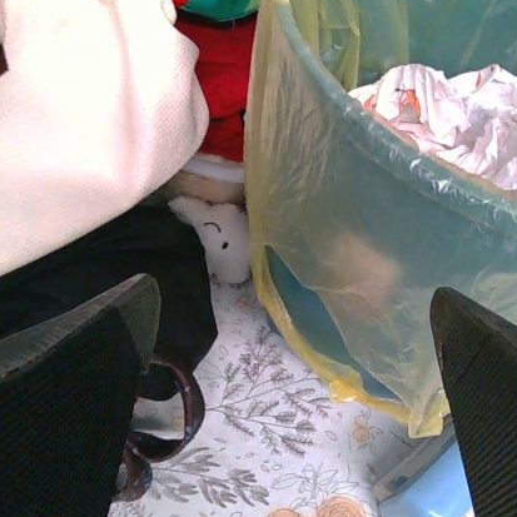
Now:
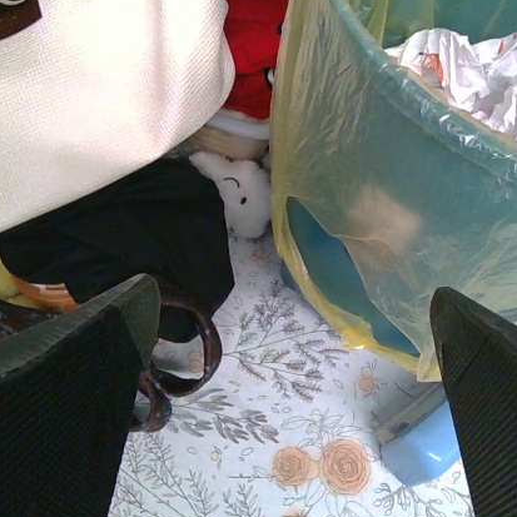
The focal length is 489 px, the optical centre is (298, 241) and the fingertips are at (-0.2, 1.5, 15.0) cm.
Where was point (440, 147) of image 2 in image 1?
[412, 193]
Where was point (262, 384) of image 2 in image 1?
[250, 440]
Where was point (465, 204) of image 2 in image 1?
[444, 254]
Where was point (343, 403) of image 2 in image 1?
[337, 457]
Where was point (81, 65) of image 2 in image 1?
[50, 116]
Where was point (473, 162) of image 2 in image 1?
[449, 208]
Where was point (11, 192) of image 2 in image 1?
out of view
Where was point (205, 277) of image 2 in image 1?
[186, 328]
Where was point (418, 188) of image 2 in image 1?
[394, 237]
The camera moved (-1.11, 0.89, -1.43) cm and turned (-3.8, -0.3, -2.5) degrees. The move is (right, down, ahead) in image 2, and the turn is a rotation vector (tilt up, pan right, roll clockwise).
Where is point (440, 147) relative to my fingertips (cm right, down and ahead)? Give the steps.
Same point in image 1: (412, 193)
Lens distortion: small
Without the rotation = (412, 193) rotated by (3.8, 0.3, 2.5) degrees = (418, 165)
Parallax in x = 418 - 440 = -22 px
Pixels from centre = 418 - 298 = 120 px
Depth = (focal length · move right - pixels from centre · move ahead) / parallax = (489 · (-1.11) - 120 · (-1.43)) / (-22) = (-542.79 - (-171.6)) / (-22) = -371.19 / (-22) = 16.9 cm
Right of the camera = (x - centre x) · depth / focal length = (440 - 298) · 16.9 / 489 = 4.9 cm
Down from the camera = (y - centre y) · depth / focal length = (147 - 241) · 16.9 / 489 = -3.2 cm
Offset = (right, down, depth) - fingertips = (4.9, -3.2, 16.9) - (-0.2, 1.5, 15.0) = (5.1, -4.7, 1.9) cm
Would the fingertips close on that exact spot? no
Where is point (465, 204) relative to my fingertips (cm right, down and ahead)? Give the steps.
Same point in image 1: (444, 254)
Lens distortion: small
Without the rotation = (444, 254) rotated by (3.8, 0.3, 2.5) degrees = (447, 228)
Parallax in y = 228 - 204 = 24 px
Pixels from centre = 228 - 241 = -13 px
Depth = (focal length · move down - pixels from centre · move ahead) / parallax = (489 · 0.89 - (-13) · (-1.43)) / 24 = (435.21 - 18.59) / 24 = 416.62 / 24 = 17.4 cm
Right of the camera = (x - centre x) · depth / focal length = (465 - 298) · 17.4 / 489 = 5.9 cm
Down from the camera = (y - centre y) · depth / focal length = (204 - 241) · 17.4 / 489 = -1.3 cm
Offset = (right, down, depth) - fingertips = (5.9, -1.3, 17.4) - (-0.2, 1.5, 15.0) = (6.1, -2.8, 2.4) cm
Would the fingertips close on that exact spot? no
